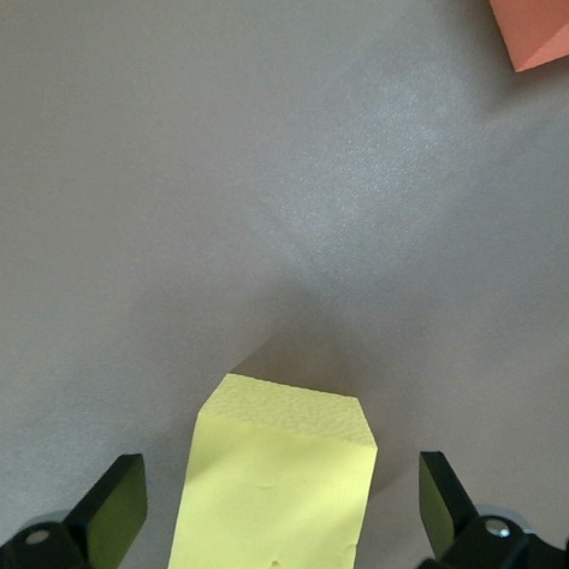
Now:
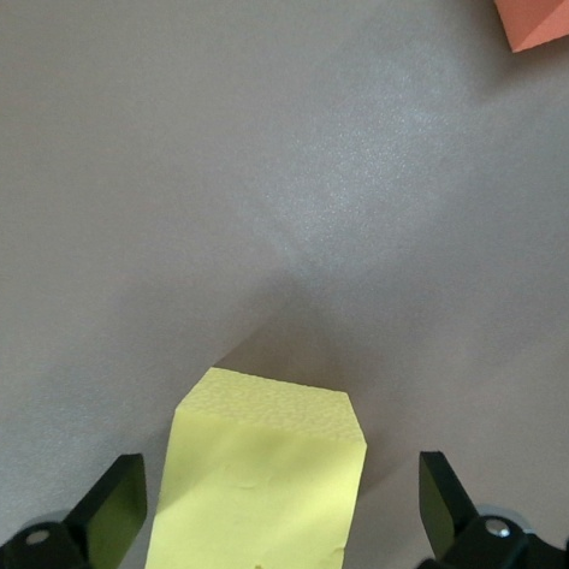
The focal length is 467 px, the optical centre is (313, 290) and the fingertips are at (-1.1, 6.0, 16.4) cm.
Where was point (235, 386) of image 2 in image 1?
[251, 392]
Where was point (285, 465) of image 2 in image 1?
[300, 466]
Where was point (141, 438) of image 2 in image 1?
[161, 441]
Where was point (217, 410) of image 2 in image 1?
[236, 414]
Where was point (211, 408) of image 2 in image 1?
[230, 412]
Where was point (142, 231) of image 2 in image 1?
[162, 243]
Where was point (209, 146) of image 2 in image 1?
[226, 162]
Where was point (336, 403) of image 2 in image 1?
[347, 408]
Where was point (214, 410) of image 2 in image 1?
[234, 414]
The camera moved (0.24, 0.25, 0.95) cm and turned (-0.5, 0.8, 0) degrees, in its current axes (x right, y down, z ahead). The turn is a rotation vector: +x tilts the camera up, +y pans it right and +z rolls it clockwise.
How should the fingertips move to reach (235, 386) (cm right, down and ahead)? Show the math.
Match in image 1: (251, 392)
Lens distortion: small
Corrected for the turn = (251, 392) rotated by (0.5, -0.8, 0) degrees = (244, 388)
Disparity in x = 244 - 235 = 9 px, too small to triangulate
Depth ≈ 17.7 cm
Right of the camera = (x - centre x) · depth / focal length = (235 - 313) · 17.7 / 467 = -3.0 cm
Down from the camera = (y - centre y) · depth / focal length = (386 - 290) · 17.7 / 467 = 3.6 cm
Offset = (right, down, depth) - fingertips = (-3.0, 3.6, 17.7) - (-1.1, 6.0, 16.4) = (-1.9, -2.4, 1.3) cm
If I closed now, would that point be between the fingertips? no
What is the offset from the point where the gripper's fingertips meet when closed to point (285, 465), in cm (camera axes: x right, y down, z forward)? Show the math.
Match in image 1: (300, 466)
Lens distortion: small, but the point shifts too little to triangulate reliably
Depth ≈ 14.1 cm
Right of the camera = (x - centre x) · depth / focal length = (285 - 313) · 14.1 / 467 = -0.8 cm
Down from the camera = (y - centre y) · depth / focal length = (465 - 290) · 14.1 / 467 = 5.3 cm
Offset = (right, down, depth) - fingertips = (-0.8, 5.3, 14.1) - (-1.1, 6.0, 16.4) = (0.3, -0.7, -2.3) cm
If I closed now, would that point be between the fingertips? yes
